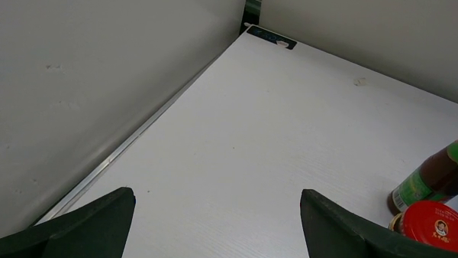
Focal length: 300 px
<question>Compute the lateral displacement of the bottle near [448, 171] from the center of the fingertips. Report lengths in cm. Tell me briefly.</question>
<answer>Maybe 25.7 centimeters right.</answer>
<question>gripper has to go left to reach the red-lidded jar near [429, 223]?</question>
<answer>No.</answer>
<question>Along the gripper's forward direction, how far do the fingertips have left to the bottle near [448, 171]? Report lengths in cm. Tell me briefly.</question>
<answer>Approx. 12.4 centimeters.</answer>
